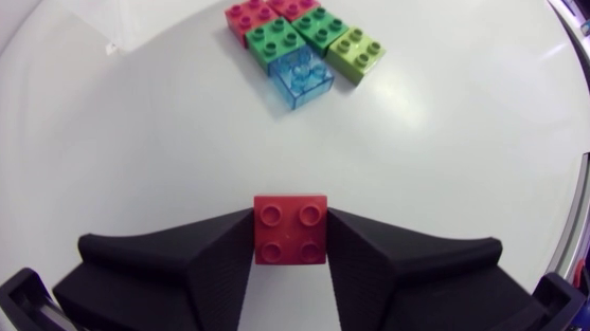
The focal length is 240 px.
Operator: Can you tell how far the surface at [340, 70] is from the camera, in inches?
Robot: 6.3 inches, roughly.
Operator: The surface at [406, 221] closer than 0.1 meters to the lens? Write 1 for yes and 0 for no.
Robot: 0
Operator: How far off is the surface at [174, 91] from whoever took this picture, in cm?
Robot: Roughly 15.8 centimeters.
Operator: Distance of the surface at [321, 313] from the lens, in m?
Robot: It's roughly 0.140 meters from the lens.
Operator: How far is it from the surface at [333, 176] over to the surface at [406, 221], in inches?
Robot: 2.4 inches
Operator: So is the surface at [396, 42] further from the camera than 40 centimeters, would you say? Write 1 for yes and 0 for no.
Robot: 0
